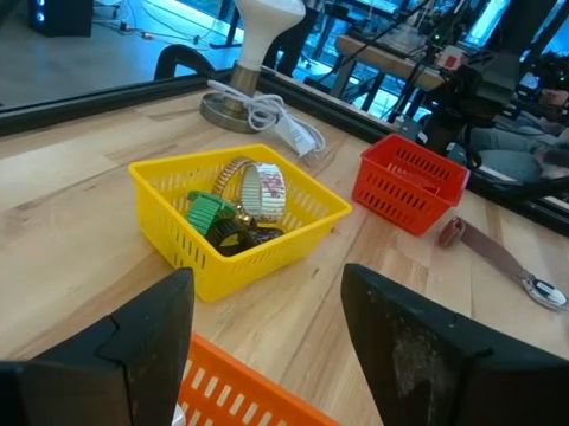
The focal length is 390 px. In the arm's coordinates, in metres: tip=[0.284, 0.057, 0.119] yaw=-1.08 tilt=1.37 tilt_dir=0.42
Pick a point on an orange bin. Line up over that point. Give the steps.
Orange bin: pixel (241, 397)
Where the gripper would land: below the picture
Offset right in the picture: about 0.017 m
Offset up in the picture: about 0.018 m
Picture right, in the arm's axes = (cos(yaw), sin(yaw)) = (cos(-1.08), sin(-1.08)) = (0.471, -0.882)
Picture up, in the arm's axes = (-sin(yaw), cos(yaw)) = (0.882, 0.471)
Move = offset right * picture right + offset up * picture up = 0.017 * (0.471, -0.882) + 0.018 * (0.882, 0.471) = (0.024, -0.007) m
New position = tip + move = (0.284, 0.057) + (0.024, -0.007) = (0.308, 0.050) m
Length of the move = sqrt(0.024^2 + (-0.007)^2) = 0.025 m
Already lined up (within 0.02 m)? 0.025 >= 0.02, so no
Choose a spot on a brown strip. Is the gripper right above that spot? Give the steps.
Brown strip: pixel (485, 246)
Where the gripper would land: below the picture
Offset right in the picture: about 0.322 m
Offset up in the picture: about 0.274 m
Picture right, in the arm's axes = (cos(yaw), sin(yaw)) = (cos(-1.08), sin(-1.08)) = (0.471, -0.882)
Picture up, in the arm's axes = (-sin(yaw), cos(yaw)) = (0.882, 0.471)
Move = offset right * picture right + offset up * picture up = 0.322 * (0.471, -0.882) + 0.274 * (0.882, 0.471) = (0.393, -0.155) m
New position = tip + move = (0.284, 0.057) + (0.393, -0.155) = (0.677, -0.098) m
Length of the move = sqrt(0.393^2 + (-0.155)^2) = 0.422 m
Lined up (within 0.02 m)? 0.422 >= 0.02, so no
